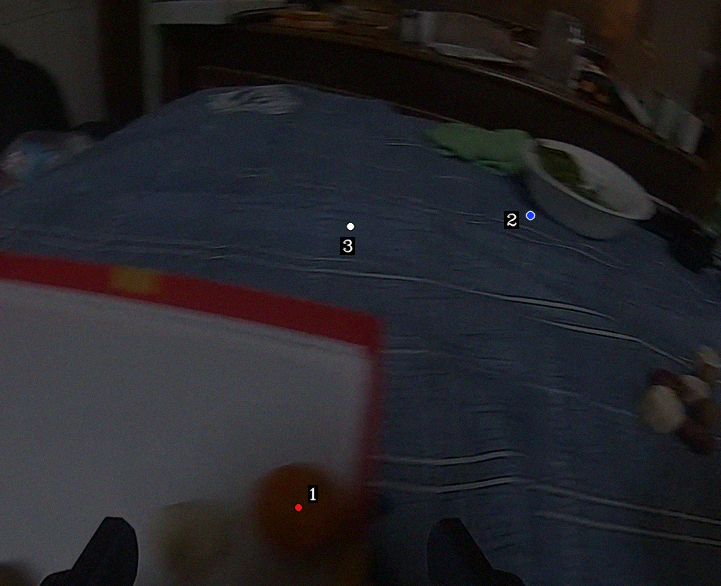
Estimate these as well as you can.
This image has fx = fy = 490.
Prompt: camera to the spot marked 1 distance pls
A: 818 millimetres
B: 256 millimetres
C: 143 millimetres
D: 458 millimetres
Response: C

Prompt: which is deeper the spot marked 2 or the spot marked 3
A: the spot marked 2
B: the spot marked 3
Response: A

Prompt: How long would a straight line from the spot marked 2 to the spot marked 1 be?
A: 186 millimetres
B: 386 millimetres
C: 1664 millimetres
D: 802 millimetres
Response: B

